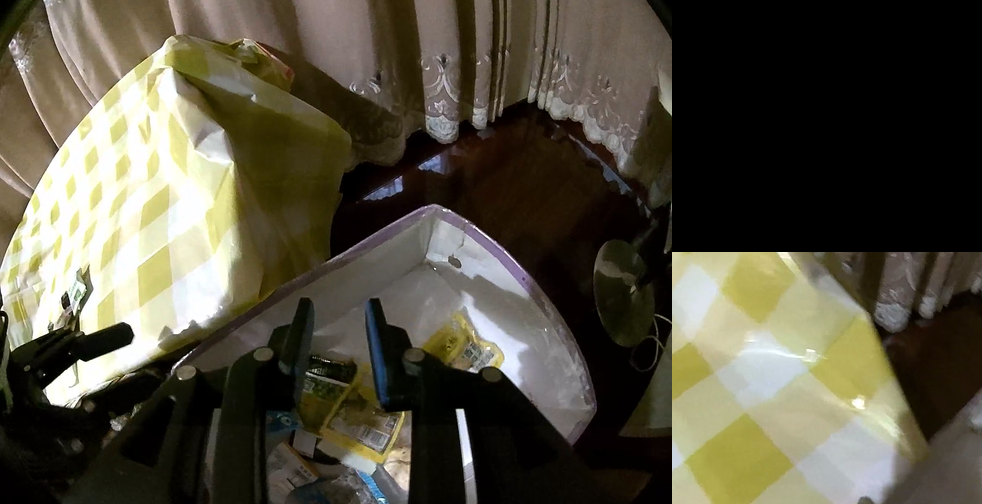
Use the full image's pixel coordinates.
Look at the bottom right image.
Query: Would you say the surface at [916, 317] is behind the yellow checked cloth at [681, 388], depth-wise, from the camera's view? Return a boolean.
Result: True
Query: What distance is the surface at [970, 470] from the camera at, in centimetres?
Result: Its depth is about 31.8cm.
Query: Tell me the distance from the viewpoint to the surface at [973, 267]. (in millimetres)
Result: I'd estimate 1261mm.
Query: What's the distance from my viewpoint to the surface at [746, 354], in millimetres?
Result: Close to 238mm.
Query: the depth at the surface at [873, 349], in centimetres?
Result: About 21.5cm from the camera.
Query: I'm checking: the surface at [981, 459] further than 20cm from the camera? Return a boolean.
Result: True
